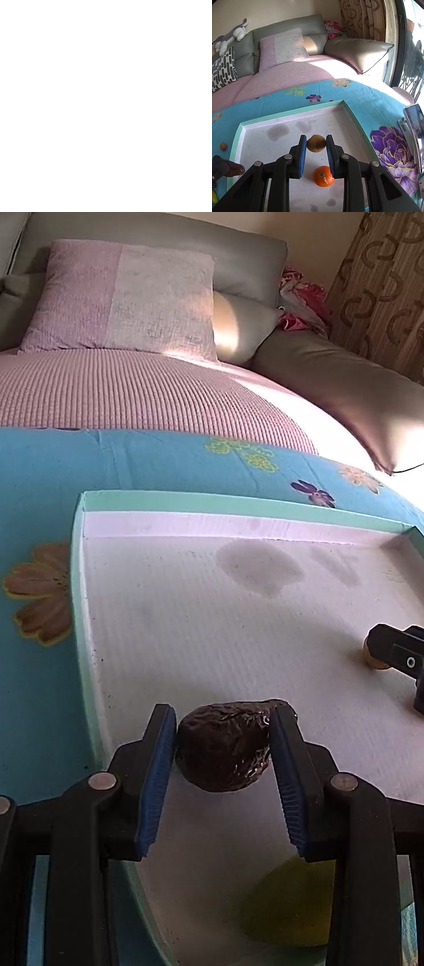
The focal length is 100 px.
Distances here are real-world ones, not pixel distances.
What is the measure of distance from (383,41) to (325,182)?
0.827 metres

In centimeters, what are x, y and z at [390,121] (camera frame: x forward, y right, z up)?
(20.6, 18.8, -3.8)

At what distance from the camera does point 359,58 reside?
1.521ft

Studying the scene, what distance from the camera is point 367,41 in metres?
0.461

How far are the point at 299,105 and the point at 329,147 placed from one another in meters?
0.211

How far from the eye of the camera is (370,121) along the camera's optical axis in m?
0.219

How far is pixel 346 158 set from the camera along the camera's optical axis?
74 mm

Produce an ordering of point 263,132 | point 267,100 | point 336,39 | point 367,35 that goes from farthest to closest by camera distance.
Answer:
point 336,39
point 367,35
point 267,100
point 263,132

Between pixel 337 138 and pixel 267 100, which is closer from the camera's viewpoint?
pixel 337 138

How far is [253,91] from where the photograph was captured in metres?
0.428

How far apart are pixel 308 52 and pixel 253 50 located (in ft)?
2.036

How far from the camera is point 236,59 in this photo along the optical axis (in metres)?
0.710

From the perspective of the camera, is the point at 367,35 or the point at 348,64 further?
the point at 367,35

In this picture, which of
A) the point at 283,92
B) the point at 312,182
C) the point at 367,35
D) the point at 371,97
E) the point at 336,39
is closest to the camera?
the point at 312,182

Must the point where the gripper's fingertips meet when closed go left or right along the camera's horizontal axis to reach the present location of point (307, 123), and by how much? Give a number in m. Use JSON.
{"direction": "left", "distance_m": 0.023}

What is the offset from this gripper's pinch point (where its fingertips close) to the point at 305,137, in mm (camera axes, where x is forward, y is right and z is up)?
(-11, -12, 6)

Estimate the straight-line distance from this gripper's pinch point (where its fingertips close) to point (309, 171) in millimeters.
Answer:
78

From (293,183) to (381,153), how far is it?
0.177 metres

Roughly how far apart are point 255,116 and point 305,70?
0.331 metres

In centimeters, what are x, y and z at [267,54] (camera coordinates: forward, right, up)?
(63.3, -39.0, 40.9)

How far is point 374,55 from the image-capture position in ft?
1.388

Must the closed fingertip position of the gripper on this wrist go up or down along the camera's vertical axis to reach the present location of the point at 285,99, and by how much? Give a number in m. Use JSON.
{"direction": "up", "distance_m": 0.070}

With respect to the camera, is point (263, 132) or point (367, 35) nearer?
point (263, 132)

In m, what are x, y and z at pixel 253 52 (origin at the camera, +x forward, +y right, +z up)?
(0.776, -0.665, 0.570)

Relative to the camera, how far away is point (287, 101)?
317 millimetres

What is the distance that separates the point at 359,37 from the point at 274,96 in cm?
103.3

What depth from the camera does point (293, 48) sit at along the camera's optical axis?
651mm
